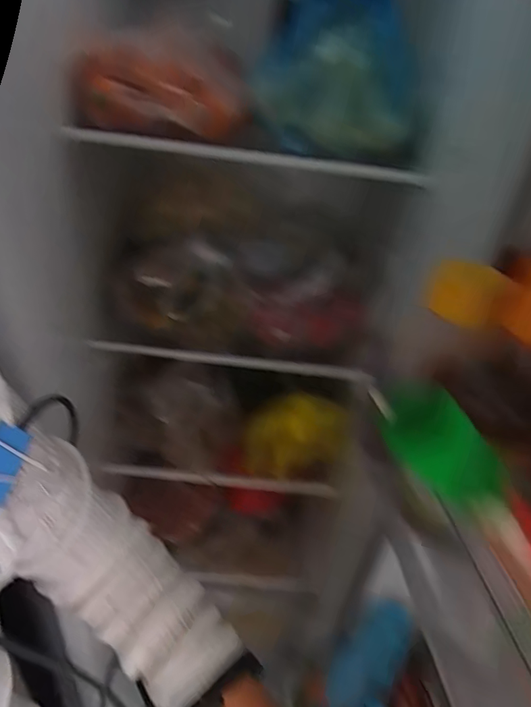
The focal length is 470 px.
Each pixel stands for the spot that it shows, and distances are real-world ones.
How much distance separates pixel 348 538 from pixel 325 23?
871 millimetres

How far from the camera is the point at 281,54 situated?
60.9 cm

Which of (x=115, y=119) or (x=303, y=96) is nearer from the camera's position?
(x=115, y=119)

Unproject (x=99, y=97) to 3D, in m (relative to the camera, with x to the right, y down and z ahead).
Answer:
(-0.177, -0.273, 0.498)

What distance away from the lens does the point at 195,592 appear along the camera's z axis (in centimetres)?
39.5

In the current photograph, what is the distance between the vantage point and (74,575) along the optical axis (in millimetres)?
365

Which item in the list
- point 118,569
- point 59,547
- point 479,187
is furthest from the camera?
point 479,187

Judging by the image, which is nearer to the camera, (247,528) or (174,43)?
(174,43)

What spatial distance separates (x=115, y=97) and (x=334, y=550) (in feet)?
2.881

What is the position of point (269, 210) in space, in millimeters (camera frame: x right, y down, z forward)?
(8, -246, 803)

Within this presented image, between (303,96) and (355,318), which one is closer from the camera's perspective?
(303,96)

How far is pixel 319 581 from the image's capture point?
95.5 cm

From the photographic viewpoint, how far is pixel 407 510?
0.275 m

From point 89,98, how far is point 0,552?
45.2cm

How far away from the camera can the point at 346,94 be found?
52.8cm

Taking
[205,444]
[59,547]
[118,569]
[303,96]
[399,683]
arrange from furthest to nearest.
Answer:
1. [205,444]
2. [303,96]
3. [399,683]
4. [118,569]
5. [59,547]

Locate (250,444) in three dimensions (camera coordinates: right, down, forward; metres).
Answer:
(-0.025, 0.159, 0.819)

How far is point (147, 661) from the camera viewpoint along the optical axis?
36.8 centimetres

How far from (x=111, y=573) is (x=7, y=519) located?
0.471 ft

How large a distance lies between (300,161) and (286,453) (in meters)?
0.516

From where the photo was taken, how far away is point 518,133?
0.482 meters

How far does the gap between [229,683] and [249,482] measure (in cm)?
48.0

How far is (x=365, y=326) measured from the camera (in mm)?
705
